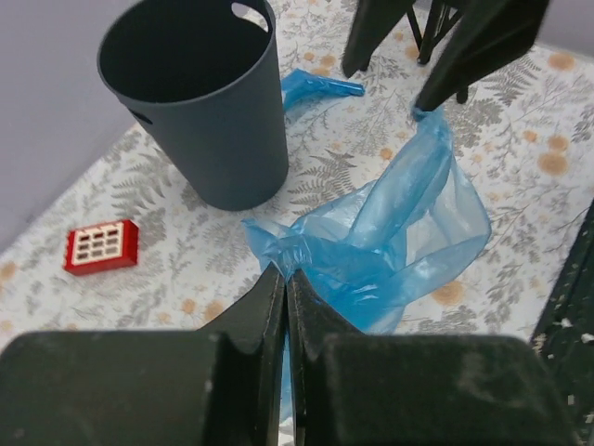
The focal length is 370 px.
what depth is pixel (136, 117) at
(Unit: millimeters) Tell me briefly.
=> The camera is separated from pixel (136, 117) by 386 millimeters.
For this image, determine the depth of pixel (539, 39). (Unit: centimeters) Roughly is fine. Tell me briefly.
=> The camera is separated from pixel (539, 39) by 67 centimeters.
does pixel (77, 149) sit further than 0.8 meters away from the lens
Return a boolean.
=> false
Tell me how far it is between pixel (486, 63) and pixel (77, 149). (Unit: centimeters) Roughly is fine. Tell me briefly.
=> A string stretched from pixel (486, 63) to pixel (77, 149) would measure 63 centimeters.
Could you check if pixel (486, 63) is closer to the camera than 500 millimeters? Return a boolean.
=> true
